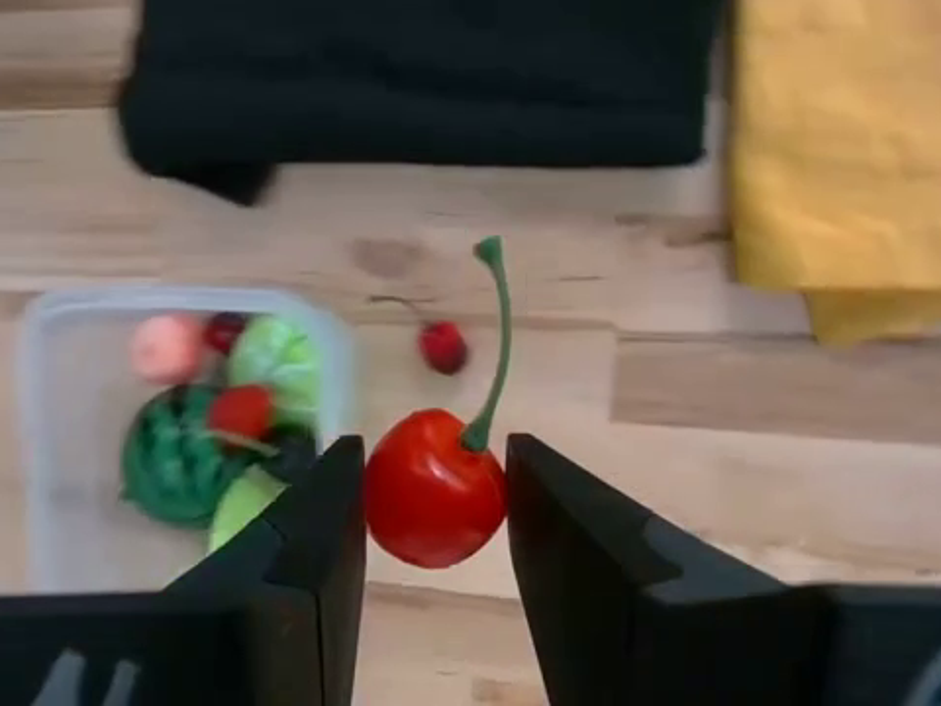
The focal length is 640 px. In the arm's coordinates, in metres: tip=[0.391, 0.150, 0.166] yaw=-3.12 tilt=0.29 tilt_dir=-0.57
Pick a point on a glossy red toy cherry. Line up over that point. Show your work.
Glossy red toy cherry: pixel (434, 487)
Spot straight below the gripper: (444, 461)
Offset right in the image ~ 0.000 m
Offset up in the image ~ 0.000 m
Image right, in the arm's axes = (cos(yaw), sin(yaw)) = (cos(-3.12), sin(-3.12)) = (-1.000, -0.022)
Image up, in the arm's axes = (-sin(yaw), cos(yaw)) = (0.022, -1.000)
Move = offset right * image right + offset up * image up = 0.000 * (-1.000, -0.022) + 0.000 * (0.022, -1.000) = (0.000, 0.000) m
Goal = tip + move = (0.391, 0.150) + (0.000, 0.000) = (0.391, 0.150) m
Length of the move = sqrt(0.000**2 + 0.000**2) = 0.000 m
Lined up before the move (within 0.02 m)? 0.000 < 0.02, so yes
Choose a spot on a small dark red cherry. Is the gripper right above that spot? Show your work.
Small dark red cherry: pixel (444, 348)
Spot straight below the gripper: (444, 461)
Offset right in the image ~ -0.024 m
Offset up in the image ~ -0.010 m (as if seen from straight overhead; perspective puts the point's pixel above the landing spot)
Image right, in the arm's axes = (cos(yaw), sin(yaw)) = (cos(-3.12), sin(-3.12)) = (-1.000, -0.022)
Image up, in the arm's axes = (-sin(yaw), cos(yaw)) = (0.022, -1.000)
Move = offset right * image right + offset up * image up = -0.024 * (-1.000, -0.022) + (-0.010) * (0.022, -1.000) = (0.024, 0.011) m
Goal = tip + move = (0.391, 0.150) + (0.024, 0.011) = (0.415, 0.161) m
Length of the move = sqrt(0.024**2 + 0.011**2) = 0.026 m
Lined up (within 0.02 m)? 0.026 >= 0.02, so no
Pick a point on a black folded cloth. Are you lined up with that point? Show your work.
Black folded cloth: pixel (420, 81)
Spot straight below the gripper: (444, 461)
Offset right in the image ~ -0.036 m
Offset up in the image ~ 0.096 m
Image right, in the arm's axes = (cos(yaw), sin(yaw)) = (cos(-3.12), sin(-3.12)) = (-1.000, -0.022)
Image up, in the arm's axes = (-sin(yaw), cos(yaw)) = (0.022, -1.000)
Move = offset right * image right + offset up * image up = -0.036 * (-1.000, -0.022) + 0.096 * (0.022, -1.000) = (0.038, -0.095) m
Goal = tip + move = (0.391, 0.150) + (0.038, -0.095) = (0.429, 0.055) m
Length of the move = sqrt(0.038**2 + (-0.095)**2) = 0.102 m
Lined up (within 0.02 m)? 0.102 >= 0.02, so no
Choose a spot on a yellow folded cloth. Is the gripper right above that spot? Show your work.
Yellow folded cloth: pixel (871, 146)
Spot straight below the gripper: (444, 461)
Offset right in the image ~ 0.130 m
Offset up in the image ~ 0.069 m
Image right, in the arm's axes = (cos(yaw), sin(yaw)) = (cos(-3.12), sin(-3.12)) = (-1.000, -0.022)
Image up, in the arm's axes = (-sin(yaw), cos(yaw)) = (0.022, -1.000)
Move = offset right * image right + offset up * image up = 0.130 * (-1.000, -0.022) + 0.069 * (0.022, -1.000) = (-0.128, -0.072) m
Goal = tip + move = (0.391, 0.150) + (-0.128, -0.072) = (0.263, 0.078) m
Length of the move = sqrt((-0.128)**2 + (-0.072)**2) = 0.147 m
Lined up (within 0.02 m)? 0.147 >= 0.02, so no
